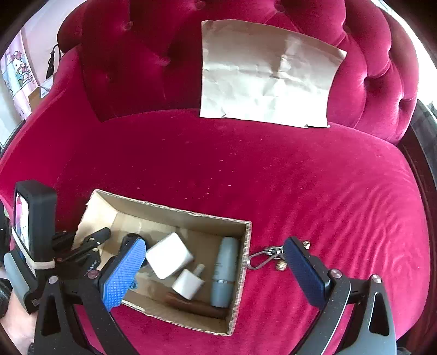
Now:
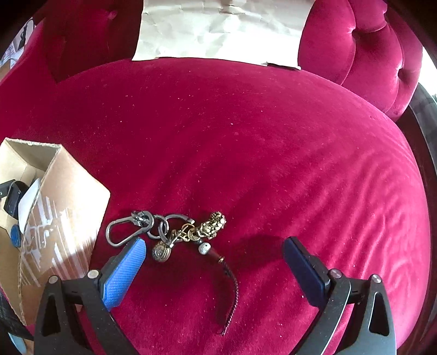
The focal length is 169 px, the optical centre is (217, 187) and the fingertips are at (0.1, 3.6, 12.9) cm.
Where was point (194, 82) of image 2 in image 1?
[267, 149]
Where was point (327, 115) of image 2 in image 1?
[349, 168]
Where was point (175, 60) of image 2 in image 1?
[242, 123]
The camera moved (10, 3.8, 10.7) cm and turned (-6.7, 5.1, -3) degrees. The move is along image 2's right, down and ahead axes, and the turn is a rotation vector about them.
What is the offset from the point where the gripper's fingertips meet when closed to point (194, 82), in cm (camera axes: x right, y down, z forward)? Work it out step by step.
Match in image 1: (267, 149)
Lens distortion: too large to triangulate
Depth ≈ 18.0 cm
Right of the camera ≈ -2.9 cm
Down from the camera ≈ -13.2 cm
From the fingertips = (right, down, depth) − fingertips = (-2.9, -13.2, 18.0) − (0.1, 3.6, 12.9) = (-3.0, -16.8, 5.1) cm
Between the fingers? no
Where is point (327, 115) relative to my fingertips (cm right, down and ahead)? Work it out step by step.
Match in image 1: (349, 168)
Lens distortion: too large to triangulate
Depth ≈ 17.2 cm
Right of the camera ≈ 14.6 cm
Down from the camera ≈ -9.6 cm
From the fingertips = (right, down, depth) − fingertips = (14.6, -9.6, 17.2) − (0.1, 3.6, 12.9) = (14.5, -13.2, 4.3) cm
Between the fingers? no
